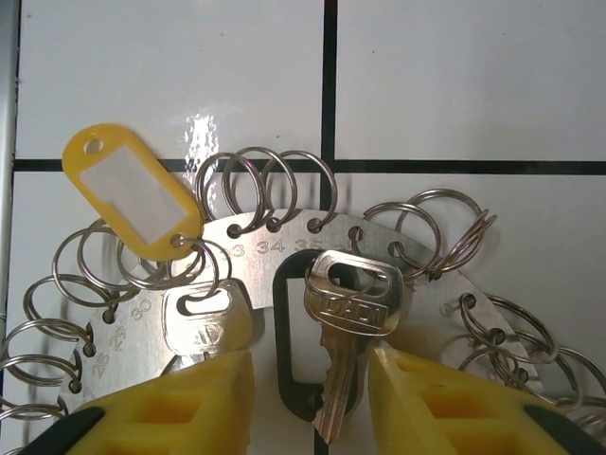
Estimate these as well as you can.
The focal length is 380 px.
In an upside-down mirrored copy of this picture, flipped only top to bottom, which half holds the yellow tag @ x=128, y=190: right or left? Left
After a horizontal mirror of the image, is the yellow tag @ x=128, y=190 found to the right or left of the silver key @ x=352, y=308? Right
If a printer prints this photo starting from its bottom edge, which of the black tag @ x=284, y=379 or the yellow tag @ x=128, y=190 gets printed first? The black tag
